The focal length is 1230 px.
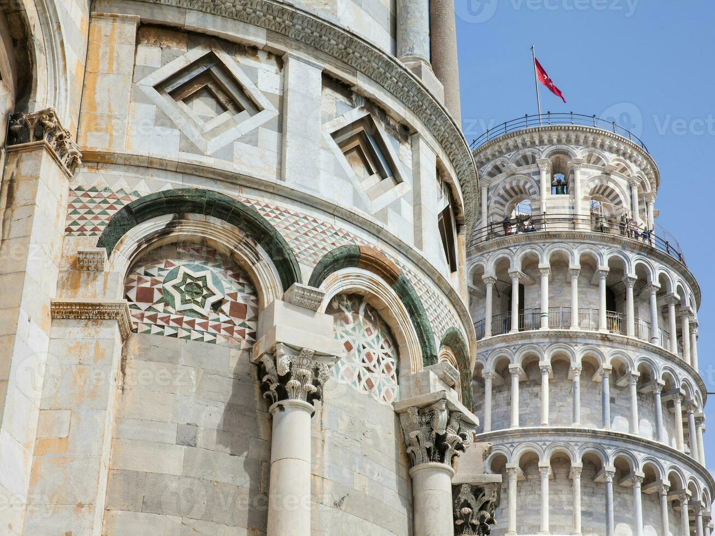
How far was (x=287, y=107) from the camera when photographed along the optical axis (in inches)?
607

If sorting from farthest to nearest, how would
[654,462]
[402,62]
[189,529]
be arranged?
[654,462] > [402,62] > [189,529]

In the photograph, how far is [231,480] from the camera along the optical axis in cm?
1285

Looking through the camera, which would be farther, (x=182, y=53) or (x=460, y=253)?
(x=460, y=253)

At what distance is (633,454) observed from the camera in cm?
5072

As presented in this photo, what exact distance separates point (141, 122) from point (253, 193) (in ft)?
5.13

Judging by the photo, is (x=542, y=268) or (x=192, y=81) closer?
(x=192, y=81)

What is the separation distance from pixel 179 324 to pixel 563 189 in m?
49.0

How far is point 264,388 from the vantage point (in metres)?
13.5

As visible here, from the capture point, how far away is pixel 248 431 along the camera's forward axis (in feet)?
43.5

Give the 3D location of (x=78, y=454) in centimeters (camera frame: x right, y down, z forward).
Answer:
(-270, 181, 1192)

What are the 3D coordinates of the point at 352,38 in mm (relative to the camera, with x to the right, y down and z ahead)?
(-65, -3045, 16251)

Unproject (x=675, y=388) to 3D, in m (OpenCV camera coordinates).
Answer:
(13.95, 5.28, 53.67)

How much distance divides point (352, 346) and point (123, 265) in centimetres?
302

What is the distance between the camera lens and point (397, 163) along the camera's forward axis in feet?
54.6

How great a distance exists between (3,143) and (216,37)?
12.0 ft

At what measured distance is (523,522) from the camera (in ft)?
167

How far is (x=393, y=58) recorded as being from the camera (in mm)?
16778

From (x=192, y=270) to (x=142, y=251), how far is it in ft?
2.05

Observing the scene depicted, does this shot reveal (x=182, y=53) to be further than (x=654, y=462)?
No

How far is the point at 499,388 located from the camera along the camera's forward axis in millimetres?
54171

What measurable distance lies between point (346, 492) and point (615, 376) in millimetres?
41626

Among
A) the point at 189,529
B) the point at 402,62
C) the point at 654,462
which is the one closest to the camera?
the point at 189,529
